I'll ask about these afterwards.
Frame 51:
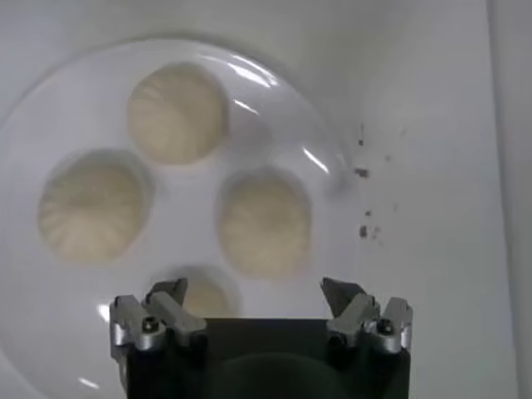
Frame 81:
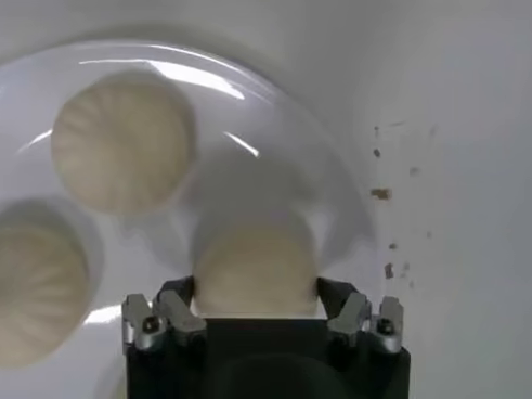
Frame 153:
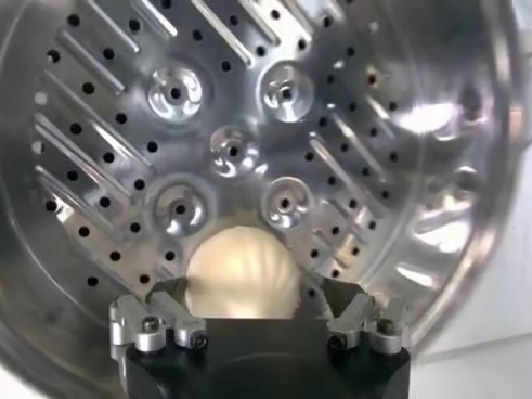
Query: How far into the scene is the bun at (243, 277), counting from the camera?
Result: around 20.8 cm
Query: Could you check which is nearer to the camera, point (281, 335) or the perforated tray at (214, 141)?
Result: point (281, 335)
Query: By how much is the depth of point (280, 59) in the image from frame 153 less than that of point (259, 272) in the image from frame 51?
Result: 8.3 cm
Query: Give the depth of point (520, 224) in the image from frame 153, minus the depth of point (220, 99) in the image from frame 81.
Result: 29.4 cm
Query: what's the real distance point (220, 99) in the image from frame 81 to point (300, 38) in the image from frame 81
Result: around 8.5 cm
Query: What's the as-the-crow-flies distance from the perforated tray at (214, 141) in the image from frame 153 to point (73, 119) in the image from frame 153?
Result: around 8.3 cm
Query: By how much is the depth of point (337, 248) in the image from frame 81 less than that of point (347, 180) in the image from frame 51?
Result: 8.2 cm
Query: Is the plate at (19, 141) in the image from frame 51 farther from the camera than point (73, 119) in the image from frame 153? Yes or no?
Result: yes
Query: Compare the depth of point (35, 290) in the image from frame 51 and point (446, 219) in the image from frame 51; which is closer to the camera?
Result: point (35, 290) in the image from frame 51
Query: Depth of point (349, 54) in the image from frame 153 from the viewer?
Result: around 24.0 cm
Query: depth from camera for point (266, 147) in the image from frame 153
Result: around 23.2 cm
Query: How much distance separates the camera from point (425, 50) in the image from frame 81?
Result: around 27.3 cm
